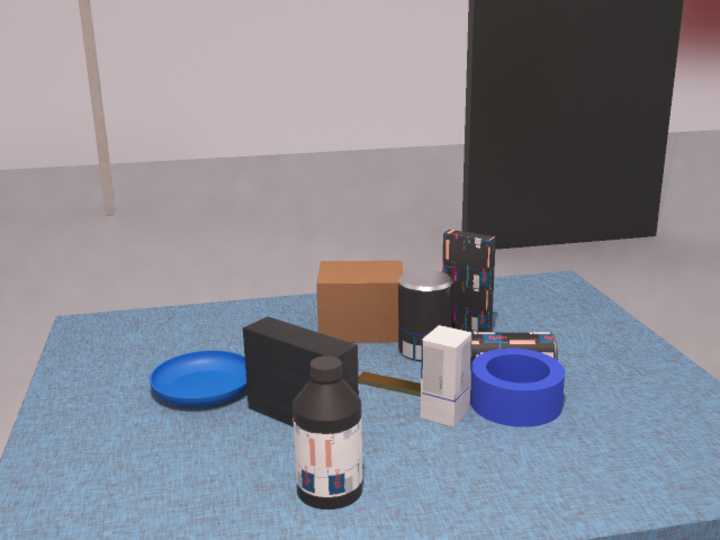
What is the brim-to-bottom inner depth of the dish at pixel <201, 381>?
0.020 m
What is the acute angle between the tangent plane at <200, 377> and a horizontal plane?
0°
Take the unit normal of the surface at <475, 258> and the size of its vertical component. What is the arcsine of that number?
0°
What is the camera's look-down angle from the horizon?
20°
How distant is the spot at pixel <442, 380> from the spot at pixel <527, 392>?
0.097 m
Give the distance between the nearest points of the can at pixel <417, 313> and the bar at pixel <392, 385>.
0.065 m
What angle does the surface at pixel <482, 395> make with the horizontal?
90°
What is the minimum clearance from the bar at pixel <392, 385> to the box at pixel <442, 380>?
0.020 m
